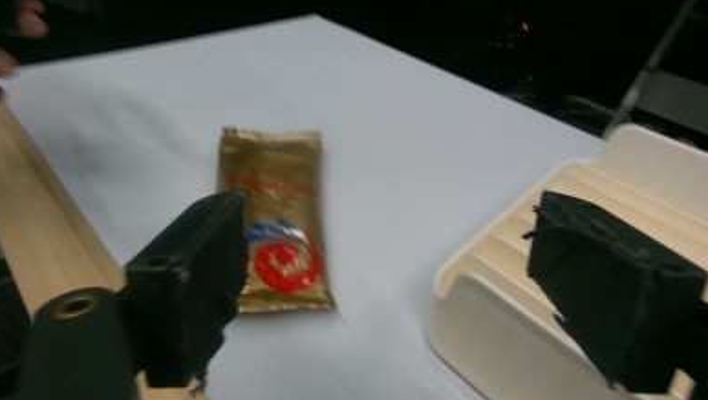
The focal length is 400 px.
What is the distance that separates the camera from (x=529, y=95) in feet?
6.591

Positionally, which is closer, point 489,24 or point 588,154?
point 588,154

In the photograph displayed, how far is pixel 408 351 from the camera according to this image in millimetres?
248

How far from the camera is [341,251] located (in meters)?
0.305

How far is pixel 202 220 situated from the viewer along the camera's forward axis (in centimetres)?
8.0

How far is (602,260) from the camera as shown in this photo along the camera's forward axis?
71 mm

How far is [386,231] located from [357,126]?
16.5 centimetres

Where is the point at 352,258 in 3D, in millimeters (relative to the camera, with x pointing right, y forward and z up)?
(-1, 300, -44)

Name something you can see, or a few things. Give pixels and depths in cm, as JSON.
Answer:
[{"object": "cream tray", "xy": [502, 307], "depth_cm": 17.8}]

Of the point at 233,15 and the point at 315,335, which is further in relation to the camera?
the point at 233,15

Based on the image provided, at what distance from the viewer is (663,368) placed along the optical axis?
6.7 centimetres

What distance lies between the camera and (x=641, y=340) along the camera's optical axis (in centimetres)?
6.5

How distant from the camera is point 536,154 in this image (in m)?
0.444

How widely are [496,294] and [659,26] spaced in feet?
7.242

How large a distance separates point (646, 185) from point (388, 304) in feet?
0.753

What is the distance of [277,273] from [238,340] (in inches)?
1.82

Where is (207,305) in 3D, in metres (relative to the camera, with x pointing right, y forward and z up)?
(-0.027, 0.074, -0.020)
